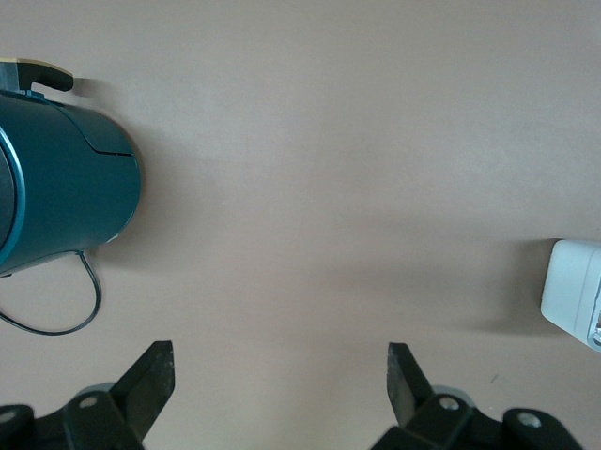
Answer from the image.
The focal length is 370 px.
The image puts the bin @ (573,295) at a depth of 54.7 cm.
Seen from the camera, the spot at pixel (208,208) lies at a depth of 61.1 cm.
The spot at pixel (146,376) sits 12.4 cm from the camera.
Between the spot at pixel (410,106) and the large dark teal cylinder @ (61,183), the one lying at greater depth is the spot at pixel (410,106).
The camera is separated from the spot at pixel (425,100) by 57.9 cm.
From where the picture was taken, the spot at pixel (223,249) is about 62.1 cm away.
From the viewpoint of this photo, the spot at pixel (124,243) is 62.1 cm away.
